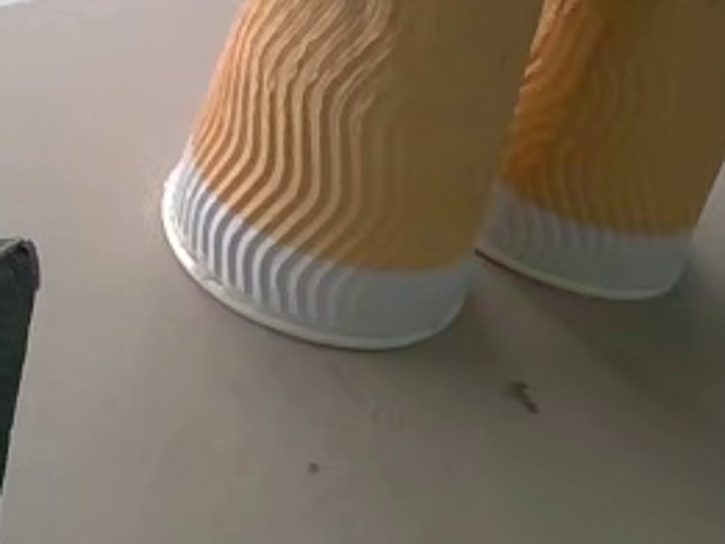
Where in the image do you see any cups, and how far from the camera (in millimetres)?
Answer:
(365, 106), 201 mm
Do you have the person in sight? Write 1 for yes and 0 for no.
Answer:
0
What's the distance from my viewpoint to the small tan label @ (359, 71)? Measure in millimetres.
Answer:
Not found.
